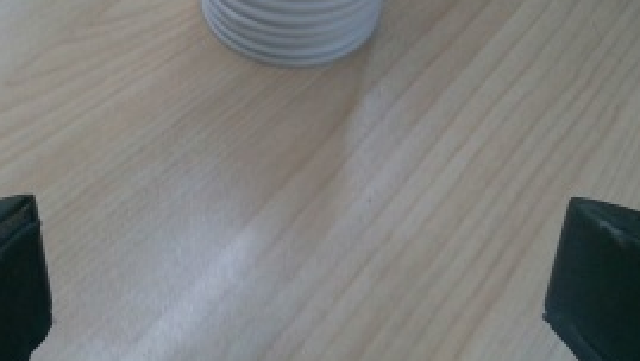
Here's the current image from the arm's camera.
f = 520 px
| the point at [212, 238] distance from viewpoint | 6 inches |
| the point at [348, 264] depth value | 6 inches |
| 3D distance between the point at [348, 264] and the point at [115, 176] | 3 inches |
